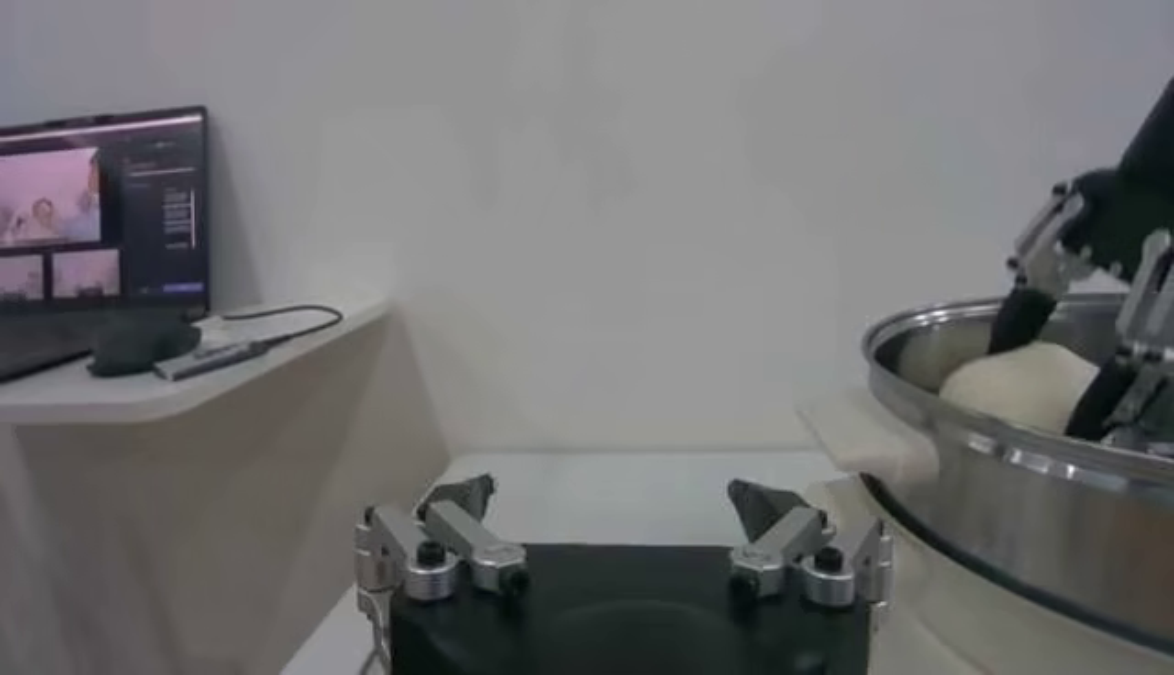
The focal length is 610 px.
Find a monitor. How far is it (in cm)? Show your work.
Pixel: (103, 177)
Opposite edges: (104, 116), (104, 307)
Size in the image = 307 - 116 = 191 px
True size ≈ 24.5 cm
Depth = focal length * true size / size in the image = 610 * 24.5 / 191 = 78.2 cm
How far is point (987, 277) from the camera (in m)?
0.632
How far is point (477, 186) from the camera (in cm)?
70.8
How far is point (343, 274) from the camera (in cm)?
76.3
